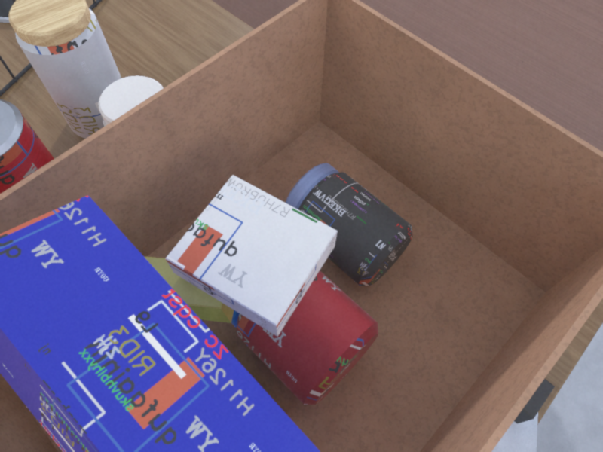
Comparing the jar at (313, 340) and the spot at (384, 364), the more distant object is the spot at (384, 364).
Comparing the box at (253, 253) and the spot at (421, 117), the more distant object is the spot at (421, 117).
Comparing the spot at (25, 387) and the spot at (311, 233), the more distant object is the spot at (311, 233).
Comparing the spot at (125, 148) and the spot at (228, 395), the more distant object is the spot at (125, 148).
